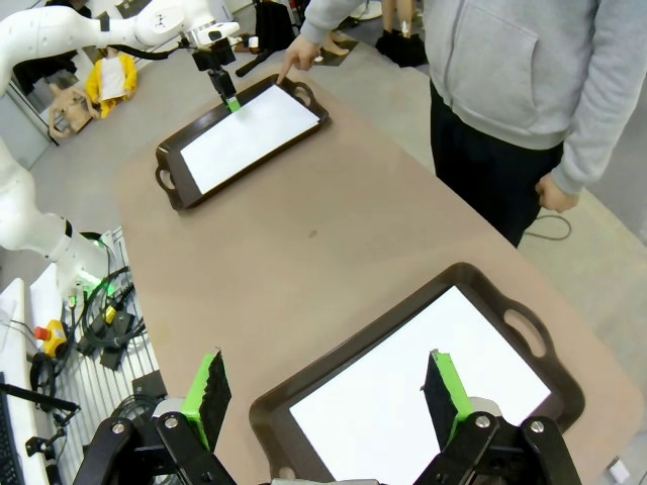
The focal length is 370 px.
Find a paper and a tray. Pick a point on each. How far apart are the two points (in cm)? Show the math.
Paper: at (273, 118), depth ≈ 81.7 cm
Tray: at (174, 177), depth ≈ 80.6 cm
Gap in the image plane ≈ 27.3 cm
Depth gap = 81.7 − 80.6 = 1.1 cm
Distance = √(gap in the image plane² + depth gap²) = √(27.3² + 1.1²) = 27.3 cm
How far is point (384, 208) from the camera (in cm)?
62.3
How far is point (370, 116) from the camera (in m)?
2.054
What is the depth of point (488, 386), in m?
0.434
